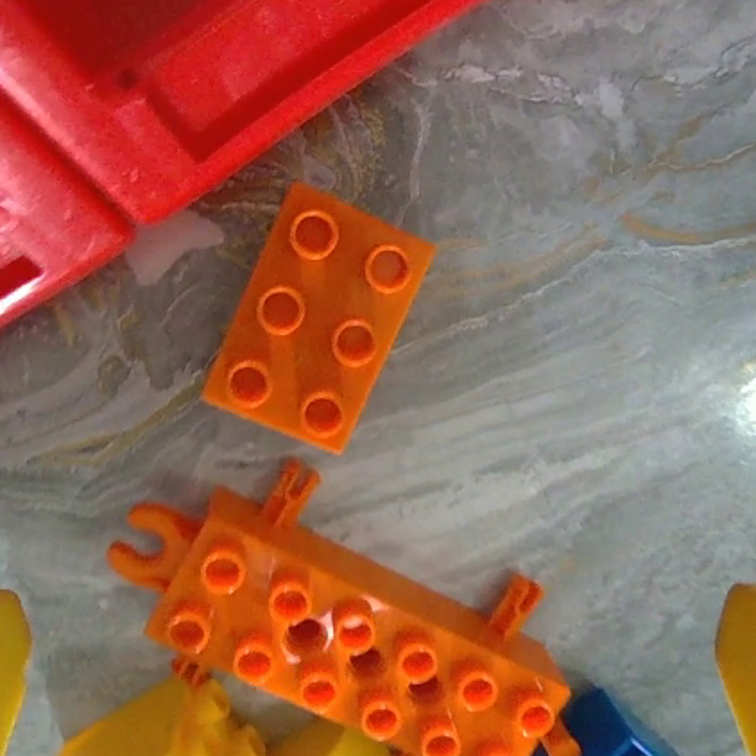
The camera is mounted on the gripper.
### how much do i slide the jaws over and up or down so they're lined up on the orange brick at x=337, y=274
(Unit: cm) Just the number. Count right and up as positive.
-0.6, 2.7

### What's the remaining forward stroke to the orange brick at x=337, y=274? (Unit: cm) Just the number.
6.6

